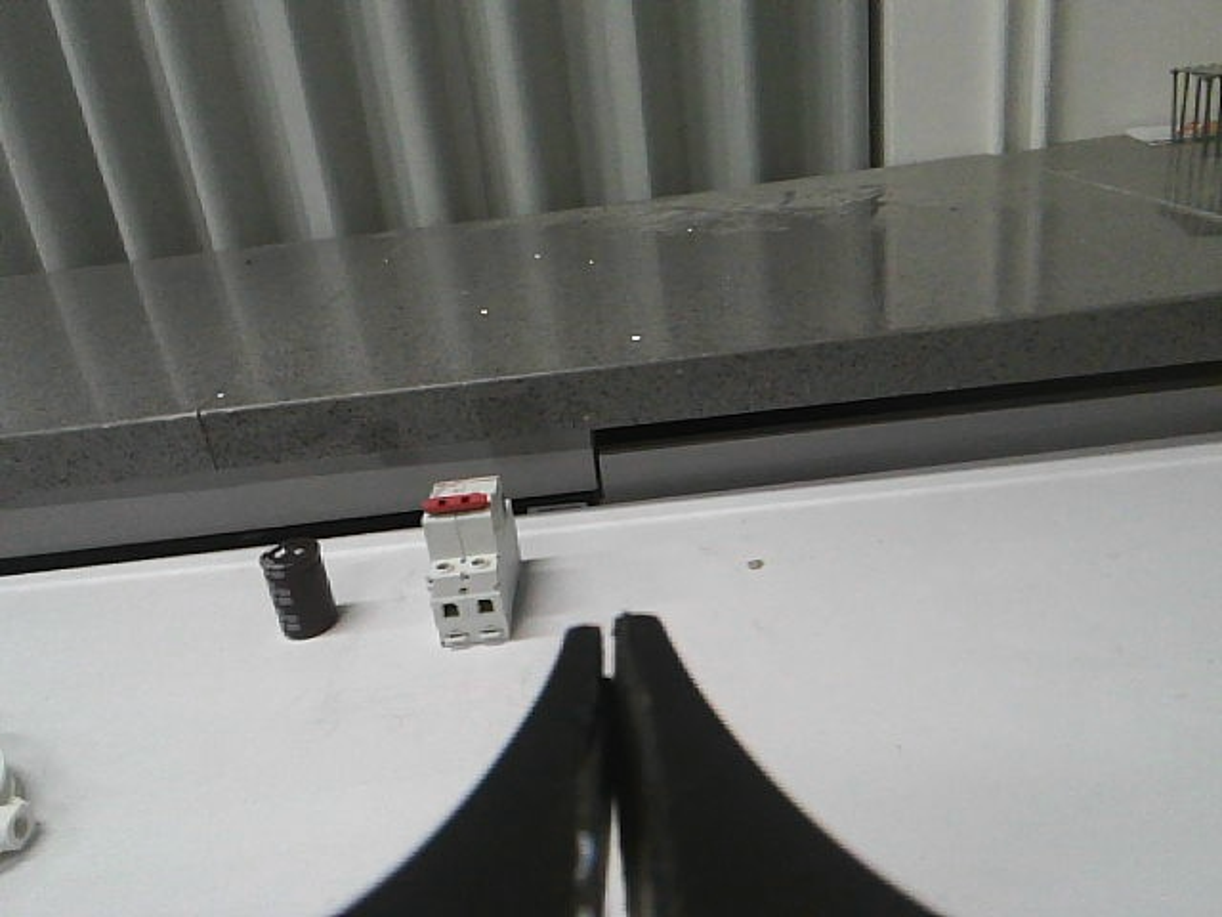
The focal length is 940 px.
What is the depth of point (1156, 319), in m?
0.537
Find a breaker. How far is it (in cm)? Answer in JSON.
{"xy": [468, 516], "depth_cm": 46.5}
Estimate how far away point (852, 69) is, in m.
1.036
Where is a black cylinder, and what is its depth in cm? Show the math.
Position in the image: (294, 572)
Opposite edges: (284, 541), (316, 635)
Size in the image = sqrt((316 - 284)**2 + (635 - 541)**2) = 99 px
Real size ~ 5.3 cm
Distance = focal length * real size / size in the image = 940 * 5.3 / 99 = 50.3 cm
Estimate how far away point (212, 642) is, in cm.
51.0
